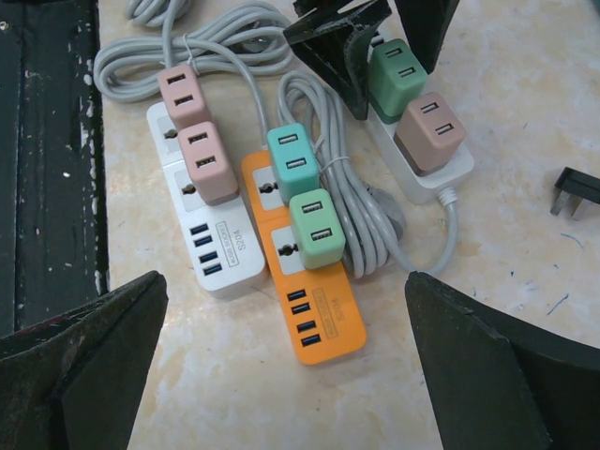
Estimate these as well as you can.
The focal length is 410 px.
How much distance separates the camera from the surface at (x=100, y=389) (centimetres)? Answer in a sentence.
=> The surface at (x=100, y=389) lies at roughly 10.0 centimetres from the camera.
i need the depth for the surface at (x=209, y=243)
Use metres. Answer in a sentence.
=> Relative to the camera, the surface at (x=209, y=243) sits at a depth of 0.285 metres.
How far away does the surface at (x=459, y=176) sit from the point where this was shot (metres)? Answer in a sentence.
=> Looking through the camera, the surface at (x=459, y=176) is about 0.300 metres away.
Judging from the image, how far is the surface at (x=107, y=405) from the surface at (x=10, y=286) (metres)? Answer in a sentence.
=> The real-world distance between the surface at (x=107, y=405) and the surface at (x=10, y=286) is approximately 0.261 metres.
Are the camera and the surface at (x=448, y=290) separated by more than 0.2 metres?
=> Nope
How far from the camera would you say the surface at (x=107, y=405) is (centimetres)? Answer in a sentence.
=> From where the picture was taken, the surface at (x=107, y=405) is about 10.3 centimetres away.
